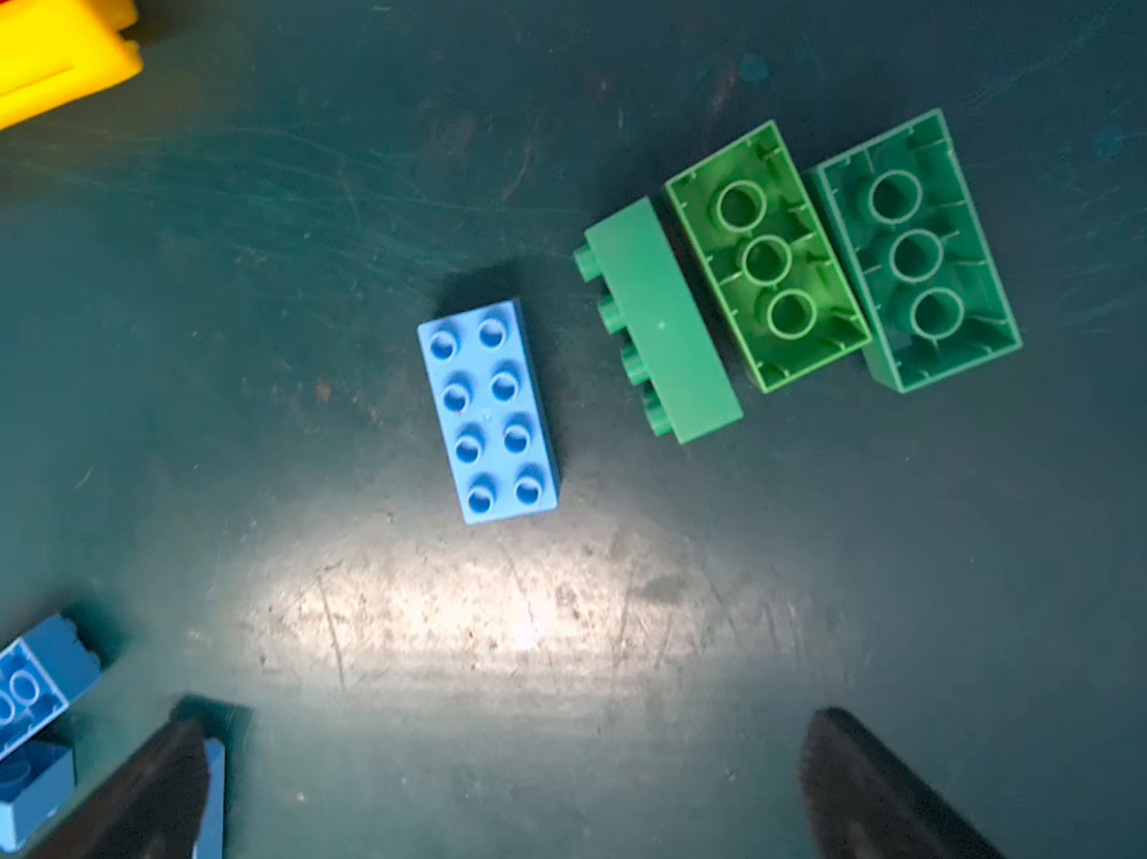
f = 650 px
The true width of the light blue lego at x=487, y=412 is 3.2 centimeters.
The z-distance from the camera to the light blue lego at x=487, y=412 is 20.5 centimeters.
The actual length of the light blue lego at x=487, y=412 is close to 6.3 centimeters.
